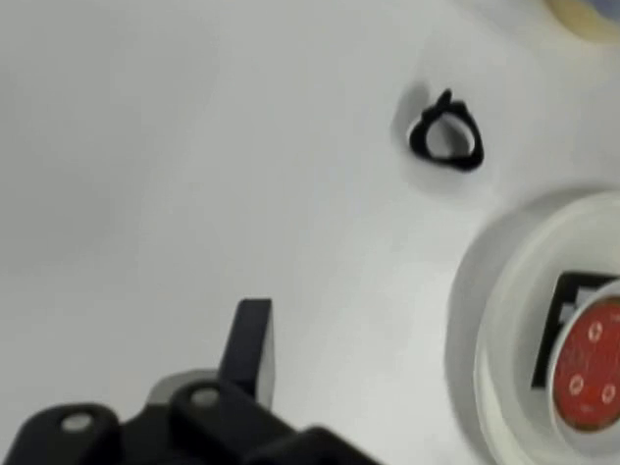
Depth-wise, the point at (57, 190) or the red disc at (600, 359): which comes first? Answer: the point at (57, 190)
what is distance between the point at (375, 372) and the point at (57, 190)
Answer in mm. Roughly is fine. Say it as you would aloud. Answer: one hundred forty-six millimetres
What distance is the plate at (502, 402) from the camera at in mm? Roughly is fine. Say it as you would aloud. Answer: three hundred nine millimetres
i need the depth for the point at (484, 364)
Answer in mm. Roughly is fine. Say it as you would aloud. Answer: three hundred three millimetres
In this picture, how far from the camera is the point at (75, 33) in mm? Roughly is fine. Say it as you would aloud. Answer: two hundred fifty-six millimetres
